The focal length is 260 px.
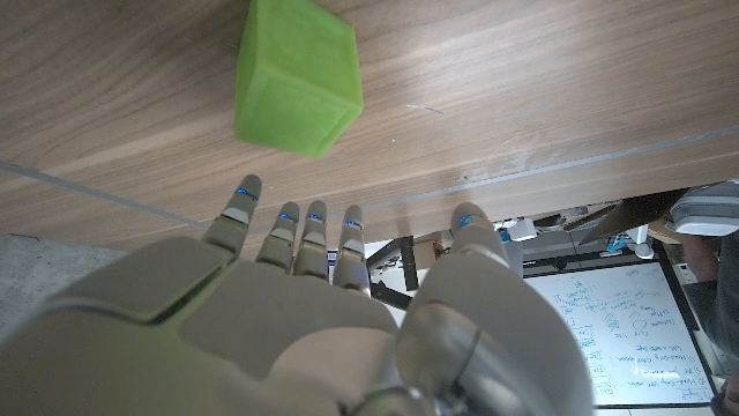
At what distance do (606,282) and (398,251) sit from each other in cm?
142.3

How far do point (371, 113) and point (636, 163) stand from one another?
42.7 cm

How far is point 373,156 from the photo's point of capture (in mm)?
284

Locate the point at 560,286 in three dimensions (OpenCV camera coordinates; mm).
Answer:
(1128, 381, 1472)

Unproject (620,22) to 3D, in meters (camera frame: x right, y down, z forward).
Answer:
(0.168, -0.116, 0.168)

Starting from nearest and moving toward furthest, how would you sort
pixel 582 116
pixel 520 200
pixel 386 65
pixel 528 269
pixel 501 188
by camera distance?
pixel 386 65 < pixel 582 116 < pixel 501 188 < pixel 520 200 < pixel 528 269

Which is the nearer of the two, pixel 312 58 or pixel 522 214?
pixel 312 58

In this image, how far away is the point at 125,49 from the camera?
0.149 meters

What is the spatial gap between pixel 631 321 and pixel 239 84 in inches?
78.18

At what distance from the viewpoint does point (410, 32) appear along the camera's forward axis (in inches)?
6.27

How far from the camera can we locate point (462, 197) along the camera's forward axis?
43.1 cm

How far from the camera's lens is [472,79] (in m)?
0.198

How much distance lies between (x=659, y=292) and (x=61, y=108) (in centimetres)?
212.5

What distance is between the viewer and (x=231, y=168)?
27.5cm

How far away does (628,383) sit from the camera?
4.320ft

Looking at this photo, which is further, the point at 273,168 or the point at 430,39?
the point at 273,168

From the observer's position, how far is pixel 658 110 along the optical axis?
10.28 inches

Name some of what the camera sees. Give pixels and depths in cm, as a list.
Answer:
- green cube [298,80]: 11.9 cm
